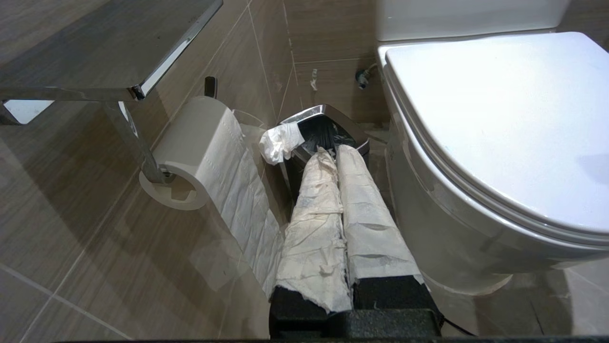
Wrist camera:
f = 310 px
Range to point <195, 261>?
Approx. 18 in
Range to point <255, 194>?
Approx. 16 in
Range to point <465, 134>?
Approx. 19 in
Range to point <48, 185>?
Approx. 9 in
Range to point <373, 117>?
Approx. 53 in
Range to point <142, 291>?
Approx. 13 in
